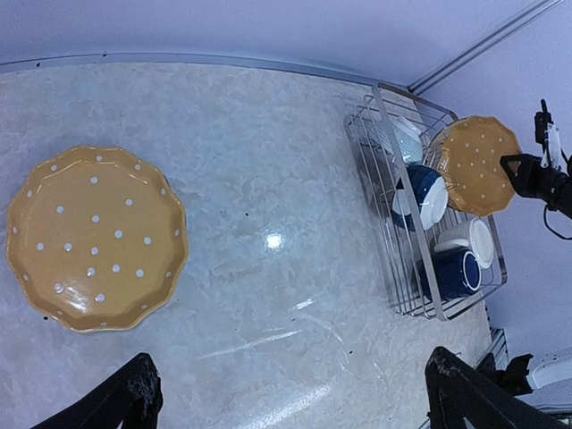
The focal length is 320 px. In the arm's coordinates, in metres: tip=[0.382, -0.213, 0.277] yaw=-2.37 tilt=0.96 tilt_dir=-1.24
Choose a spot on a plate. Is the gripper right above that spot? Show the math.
Plate: at (98, 246)
Where the gripper would land: (162, 342)
Error right in the picture ≈ -0.078 m
Error up in the picture ≈ 0.089 m
Picture right, in the arm's axes = (cos(yaw), sin(yaw)) = (cos(-2.37), sin(-2.37)) = (-0.717, -0.697)
Picture up, in the arm's axes = (-sin(yaw), cos(yaw)) = (0.697, -0.717)
Move = error right × picture right + error up × picture up = -0.078 × (-0.717, -0.697) + 0.089 × (0.697, -0.717) = (0.118, -0.009) m
New position = tip + move = (0.382, -0.213) + (0.118, -0.009) = (0.500, -0.222) m
Length of the move = √(0.118² + (-0.009)²) = 0.118 m
Lined up (within 0.02 m)? 0.118 ≥ 0.02, so no
